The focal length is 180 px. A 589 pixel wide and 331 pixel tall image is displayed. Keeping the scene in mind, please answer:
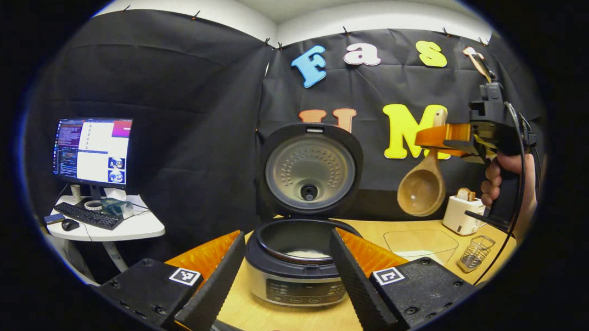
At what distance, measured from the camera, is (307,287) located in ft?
0.584

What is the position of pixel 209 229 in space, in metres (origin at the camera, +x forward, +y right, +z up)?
(0.846, -0.479, -0.421)

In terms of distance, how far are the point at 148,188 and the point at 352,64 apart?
129.6cm

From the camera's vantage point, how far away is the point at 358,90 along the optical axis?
0.775 metres

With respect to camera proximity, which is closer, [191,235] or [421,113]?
[421,113]

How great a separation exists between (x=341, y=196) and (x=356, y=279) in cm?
30.6

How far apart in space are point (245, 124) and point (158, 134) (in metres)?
0.522

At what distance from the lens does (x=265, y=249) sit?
242mm

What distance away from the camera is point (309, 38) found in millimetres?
986

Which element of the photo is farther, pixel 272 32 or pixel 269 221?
pixel 272 32

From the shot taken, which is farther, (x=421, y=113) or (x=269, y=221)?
(x=421, y=113)

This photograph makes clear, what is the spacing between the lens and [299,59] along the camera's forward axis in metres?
0.970

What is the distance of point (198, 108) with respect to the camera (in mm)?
753

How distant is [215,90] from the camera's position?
803 mm

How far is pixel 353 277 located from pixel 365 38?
1212 millimetres

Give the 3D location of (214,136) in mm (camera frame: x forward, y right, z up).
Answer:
(852, -427, 172)

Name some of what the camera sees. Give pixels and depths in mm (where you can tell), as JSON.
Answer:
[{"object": "wire chopstick holder", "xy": [476, 253]}, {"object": "wooden spoon", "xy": [421, 191]}, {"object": "rice cooker", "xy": [298, 281], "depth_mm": 178}, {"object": "clear container", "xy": [419, 243]}, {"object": "white toaster", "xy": [460, 213]}, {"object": "monitor", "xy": [92, 150]}]

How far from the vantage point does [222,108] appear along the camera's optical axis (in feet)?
2.833
